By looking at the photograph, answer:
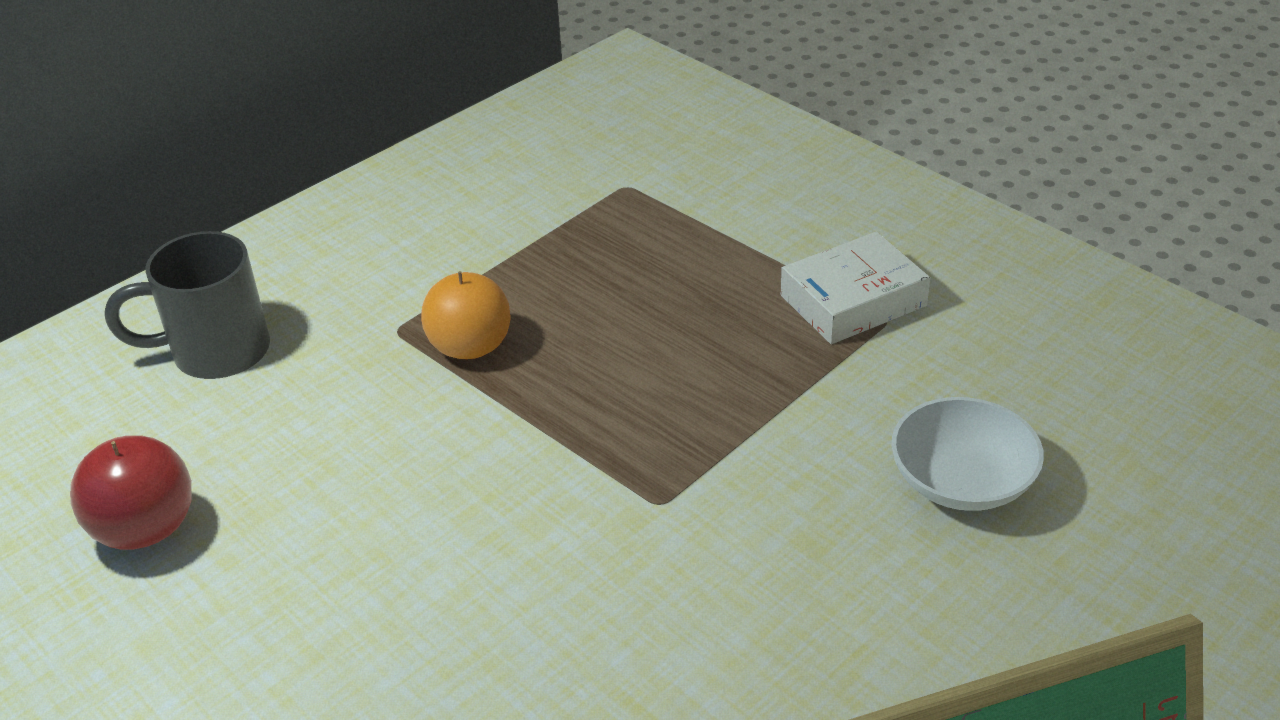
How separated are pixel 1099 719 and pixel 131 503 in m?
0.584

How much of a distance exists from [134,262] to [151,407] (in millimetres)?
302

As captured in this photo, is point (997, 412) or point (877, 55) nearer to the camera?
point (997, 412)

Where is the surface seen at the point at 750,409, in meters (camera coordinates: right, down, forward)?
(0.077, 0.035, 1.024)

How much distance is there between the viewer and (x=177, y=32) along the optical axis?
48.48 inches

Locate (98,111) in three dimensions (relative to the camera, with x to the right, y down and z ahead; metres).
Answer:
(-0.449, -0.206, 1.213)

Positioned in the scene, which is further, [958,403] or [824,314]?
[824,314]

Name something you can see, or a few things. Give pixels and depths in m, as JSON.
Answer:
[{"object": "box", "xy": [854, 287], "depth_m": 1.077}, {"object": "bowl", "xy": [967, 453], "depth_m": 0.980}]

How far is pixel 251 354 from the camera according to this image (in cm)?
107.4

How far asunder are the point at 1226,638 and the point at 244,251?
0.700 metres

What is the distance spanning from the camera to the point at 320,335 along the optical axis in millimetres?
1104

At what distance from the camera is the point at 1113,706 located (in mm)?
626

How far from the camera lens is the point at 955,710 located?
0.603 m

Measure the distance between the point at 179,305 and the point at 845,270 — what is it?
0.481 m

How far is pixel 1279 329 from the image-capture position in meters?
2.084

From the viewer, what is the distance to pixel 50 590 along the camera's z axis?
922 mm

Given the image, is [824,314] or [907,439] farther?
[824,314]

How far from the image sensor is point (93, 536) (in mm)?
919
